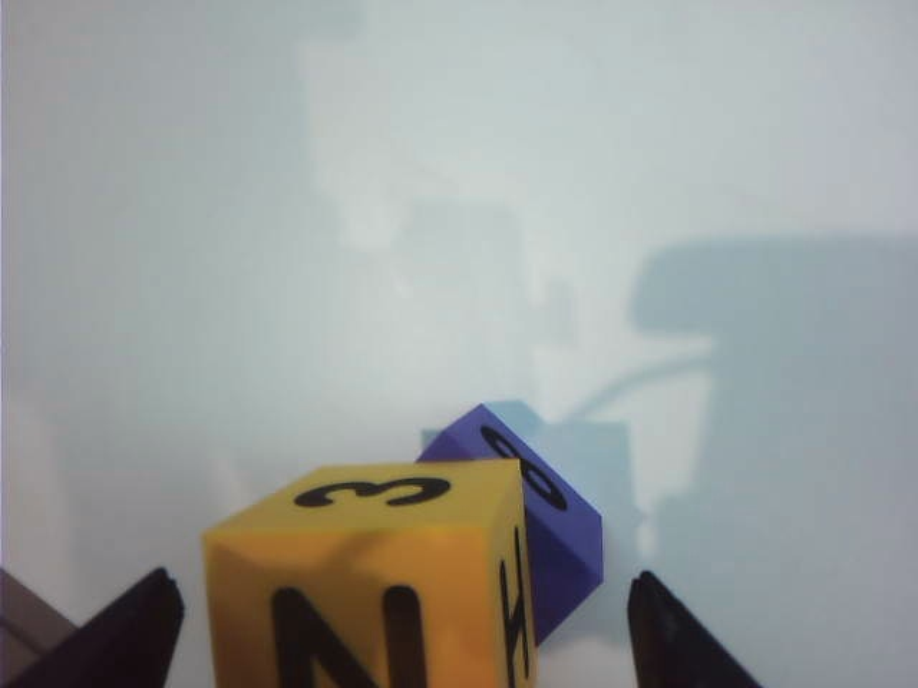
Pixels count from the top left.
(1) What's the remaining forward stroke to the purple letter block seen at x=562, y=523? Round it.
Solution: 2 inches
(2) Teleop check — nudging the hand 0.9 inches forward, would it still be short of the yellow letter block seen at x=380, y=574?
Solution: no
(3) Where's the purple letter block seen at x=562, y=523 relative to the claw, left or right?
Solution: right
